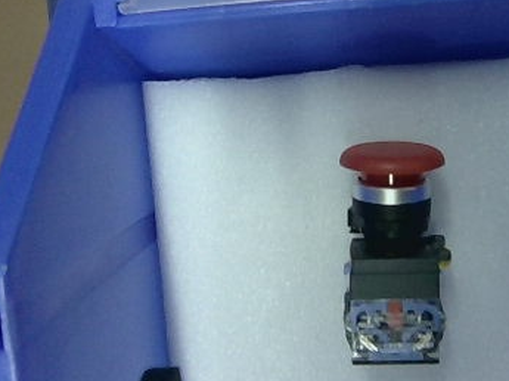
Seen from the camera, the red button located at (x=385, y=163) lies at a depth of 23.8 centimeters.
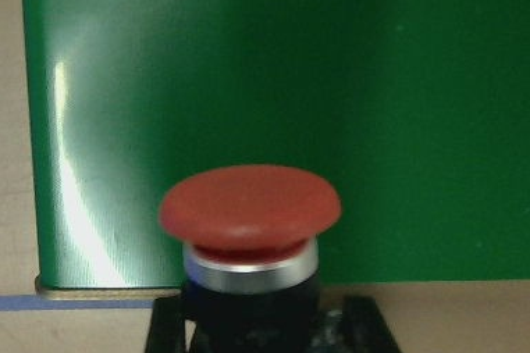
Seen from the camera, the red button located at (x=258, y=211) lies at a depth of 14.1 centimeters.
